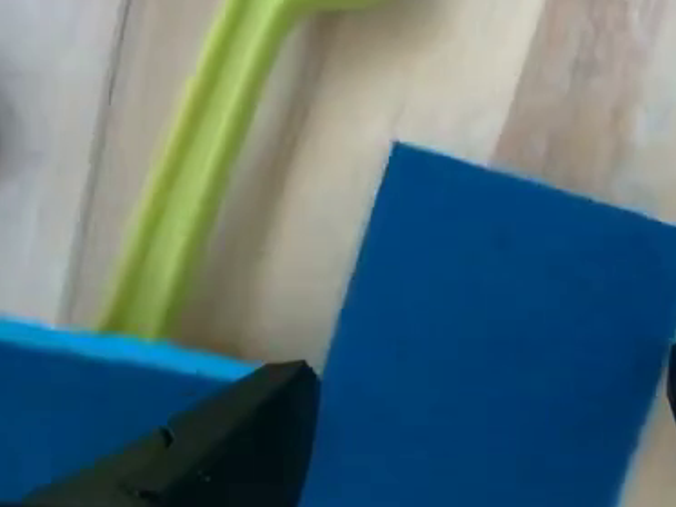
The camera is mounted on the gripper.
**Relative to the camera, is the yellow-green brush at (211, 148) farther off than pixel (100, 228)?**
no

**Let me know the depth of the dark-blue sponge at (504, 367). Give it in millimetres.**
106 millimetres

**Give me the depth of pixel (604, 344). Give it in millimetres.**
103 millimetres

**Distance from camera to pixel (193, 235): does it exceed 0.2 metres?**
no

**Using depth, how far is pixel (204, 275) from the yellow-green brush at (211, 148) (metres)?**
0.036 metres

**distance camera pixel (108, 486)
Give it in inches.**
2.5 inches

